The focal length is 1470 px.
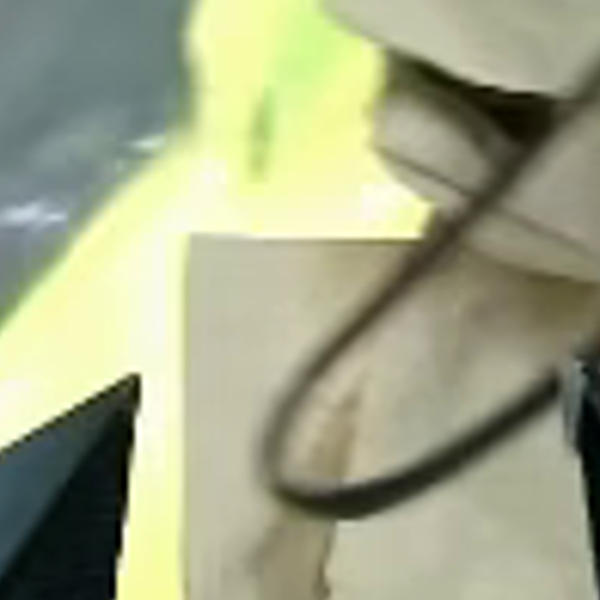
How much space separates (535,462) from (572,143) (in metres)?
0.087

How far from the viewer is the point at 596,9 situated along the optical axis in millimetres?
256

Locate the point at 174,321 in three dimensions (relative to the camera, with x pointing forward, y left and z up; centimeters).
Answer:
(34.4, 2.9, -0.5)

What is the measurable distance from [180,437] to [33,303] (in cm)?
4.6

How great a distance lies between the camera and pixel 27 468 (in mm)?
98

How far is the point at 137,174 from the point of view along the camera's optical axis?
13.40 inches

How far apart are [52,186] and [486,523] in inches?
4.87

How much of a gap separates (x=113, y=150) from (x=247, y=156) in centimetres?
3.2

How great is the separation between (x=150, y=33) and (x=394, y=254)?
7.6cm

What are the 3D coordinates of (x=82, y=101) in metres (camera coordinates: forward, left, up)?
(0.334, 0.050, 0.045)

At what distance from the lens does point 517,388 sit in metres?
0.331

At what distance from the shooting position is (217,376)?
12.99 inches

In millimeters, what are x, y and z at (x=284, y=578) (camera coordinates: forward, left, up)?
(335, 3, -62)

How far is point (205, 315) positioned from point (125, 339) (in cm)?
2.6

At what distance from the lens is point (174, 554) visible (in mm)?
335

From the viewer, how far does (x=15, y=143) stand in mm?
332

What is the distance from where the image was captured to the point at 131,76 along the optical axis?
33.7cm

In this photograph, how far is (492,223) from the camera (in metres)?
0.298
